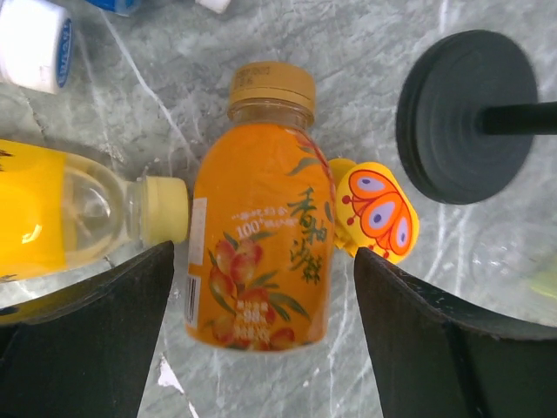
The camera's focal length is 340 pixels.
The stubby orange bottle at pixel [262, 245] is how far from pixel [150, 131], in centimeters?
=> 8.6
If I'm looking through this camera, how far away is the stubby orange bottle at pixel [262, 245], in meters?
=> 0.123
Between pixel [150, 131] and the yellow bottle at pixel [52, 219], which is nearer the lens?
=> yellow bottle at pixel [52, 219]
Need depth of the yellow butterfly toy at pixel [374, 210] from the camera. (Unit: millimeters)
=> 179
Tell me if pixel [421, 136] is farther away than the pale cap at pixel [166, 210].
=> Yes.
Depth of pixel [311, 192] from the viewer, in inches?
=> 5.2
